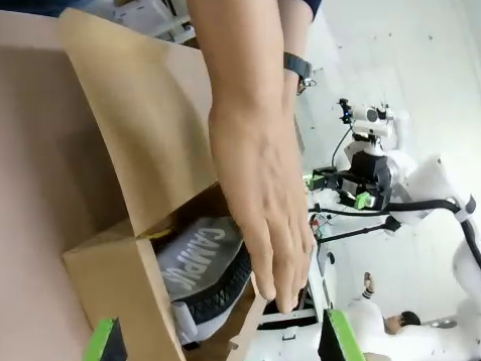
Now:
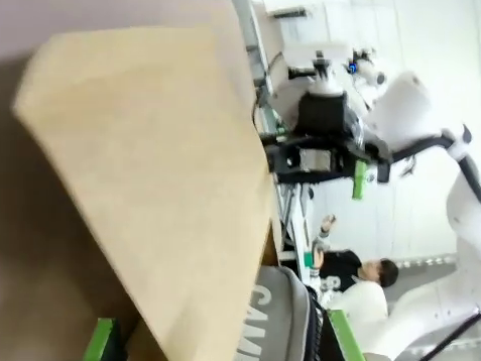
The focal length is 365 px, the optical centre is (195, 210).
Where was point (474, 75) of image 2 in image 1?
[480, 122]
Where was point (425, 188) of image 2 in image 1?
[445, 243]
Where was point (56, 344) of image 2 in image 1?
[54, 200]
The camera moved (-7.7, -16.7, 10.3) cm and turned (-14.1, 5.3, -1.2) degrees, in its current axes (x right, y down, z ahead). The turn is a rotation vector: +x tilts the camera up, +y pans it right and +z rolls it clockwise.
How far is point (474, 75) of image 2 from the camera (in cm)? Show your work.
Match in image 1: (480, 122)
Lens distortion: too large to triangulate
Depth ≈ 228.4 cm
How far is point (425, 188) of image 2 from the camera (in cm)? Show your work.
Match in image 1: (445, 243)
Lens distortion: too large to triangulate
Depth ≈ 301.4 cm
